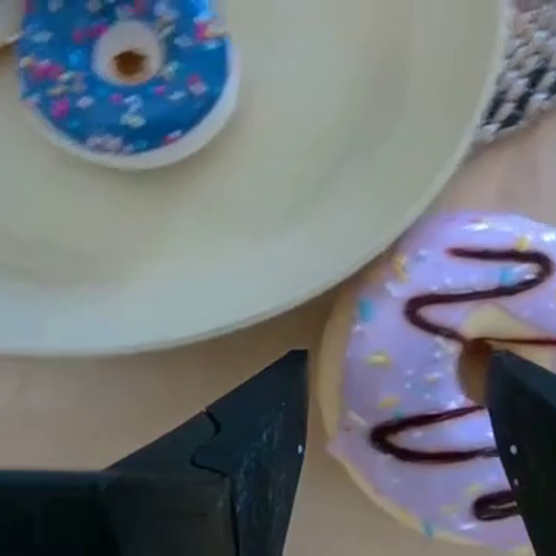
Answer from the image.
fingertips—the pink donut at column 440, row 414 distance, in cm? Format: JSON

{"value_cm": 2.0}

